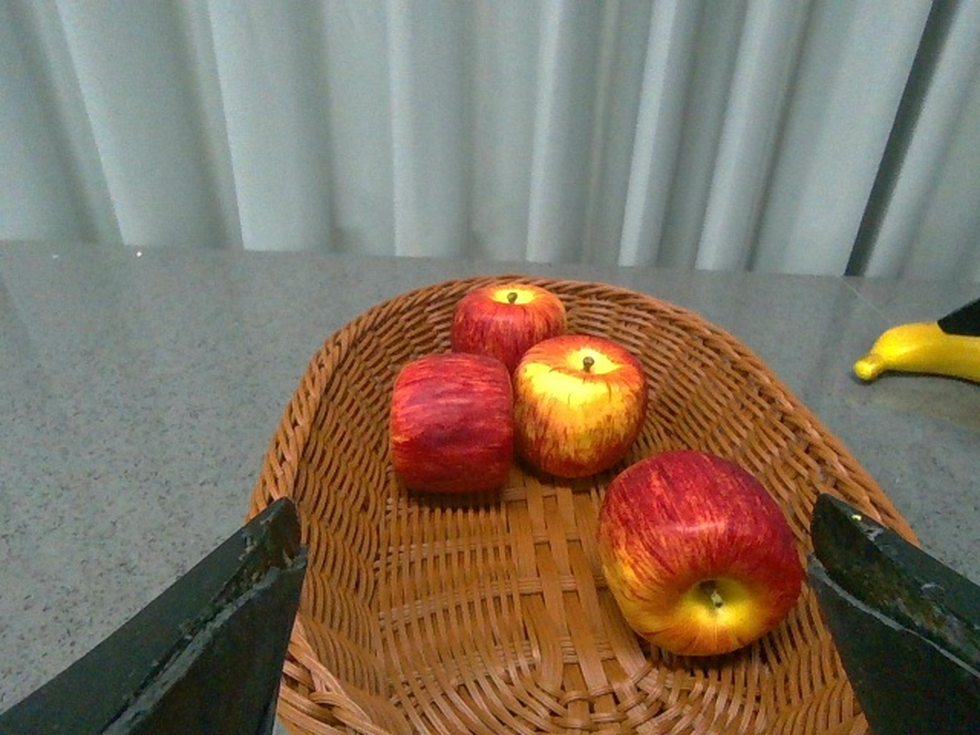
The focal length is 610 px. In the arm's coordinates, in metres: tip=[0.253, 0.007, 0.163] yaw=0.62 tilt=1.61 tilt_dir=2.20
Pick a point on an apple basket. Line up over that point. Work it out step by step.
Apple basket: pixel (461, 613)
Where the gripper would land: below the image
Offset right in the image ≈ -0.015 m
Offset up in the image ≈ 0.094 m
Image right, in the arm's axes = (cos(yaw), sin(yaw)) = (cos(0.62), sin(0.62)) = (0.814, 0.581)
Image up, in the arm's axes = (-sin(yaw), cos(yaw)) = (-0.581, 0.814)
Move = offset right · image right + offset up · image up = -0.015 · (0.814, 0.581) + 0.094 · (-0.581, 0.814) = (-0.067, 0.068) m
Target = tip + move = (0.253, 0.007) + (-0.067, 0.068) = (0.186, 0.075) m
Distance to move = √((-0.067)² + 0.068²) = 0.095 m
Lined up before moving (within 0.02 m)? 0.095 ≥ 0.02, so no
